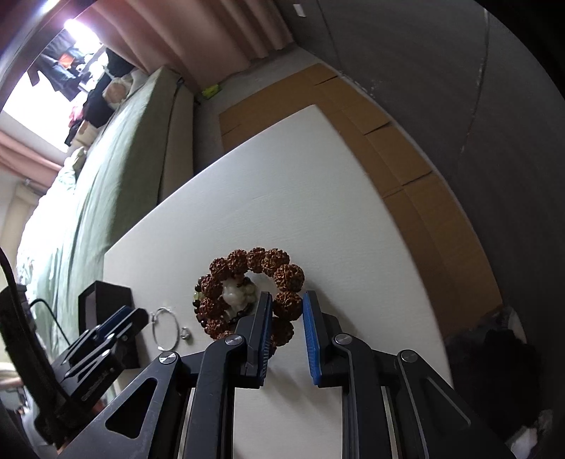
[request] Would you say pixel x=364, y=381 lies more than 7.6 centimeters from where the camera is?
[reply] no
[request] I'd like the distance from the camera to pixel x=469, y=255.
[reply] That's 44.1 centimeters.
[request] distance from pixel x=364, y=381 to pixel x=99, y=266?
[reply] About 48.8 centimeters.
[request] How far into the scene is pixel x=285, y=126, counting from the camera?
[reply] 21.1 centimeters, roughly.
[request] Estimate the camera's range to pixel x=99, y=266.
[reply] Around 32.4 centimeters.
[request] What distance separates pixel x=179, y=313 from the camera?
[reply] I'd say 20.0 centimeters.
